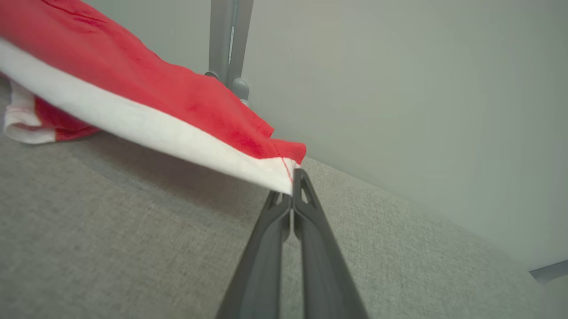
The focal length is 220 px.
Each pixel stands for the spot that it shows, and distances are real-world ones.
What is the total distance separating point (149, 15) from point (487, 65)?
0.580m

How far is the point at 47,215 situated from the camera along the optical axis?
97 mm

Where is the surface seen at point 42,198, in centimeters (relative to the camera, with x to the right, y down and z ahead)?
(-11.8, 2.0, 10.0)

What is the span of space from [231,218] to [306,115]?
367mm

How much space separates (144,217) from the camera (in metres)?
0.111

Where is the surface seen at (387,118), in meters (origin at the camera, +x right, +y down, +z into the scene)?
(0.197, -0.075, 0.412)

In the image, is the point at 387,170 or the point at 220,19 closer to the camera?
the point at 220,19

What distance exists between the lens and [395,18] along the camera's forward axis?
30.8 centimetres

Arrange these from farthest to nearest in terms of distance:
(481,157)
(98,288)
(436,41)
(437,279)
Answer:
(481,157), (436,41), (437,279), (98,288)

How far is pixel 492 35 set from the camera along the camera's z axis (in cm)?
28.3

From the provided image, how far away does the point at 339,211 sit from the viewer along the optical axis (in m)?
0.163

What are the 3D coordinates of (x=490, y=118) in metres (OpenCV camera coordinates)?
(0.341, -0.065, 0.346)

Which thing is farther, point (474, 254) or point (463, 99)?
point (463, 99)

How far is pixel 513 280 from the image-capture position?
6.89 inches

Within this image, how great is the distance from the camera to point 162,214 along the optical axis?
0.115m

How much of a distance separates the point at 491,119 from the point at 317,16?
0.330 metres

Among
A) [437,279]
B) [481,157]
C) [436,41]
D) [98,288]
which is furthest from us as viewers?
[481,157]

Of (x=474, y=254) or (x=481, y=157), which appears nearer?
(x=474, y=254)

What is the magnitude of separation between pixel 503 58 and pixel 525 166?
0.222m

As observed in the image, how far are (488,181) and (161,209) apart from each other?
54.7cm

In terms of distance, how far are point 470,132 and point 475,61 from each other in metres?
0.122

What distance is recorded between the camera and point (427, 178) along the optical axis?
433 millimetres

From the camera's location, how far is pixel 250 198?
14.1 centimetres
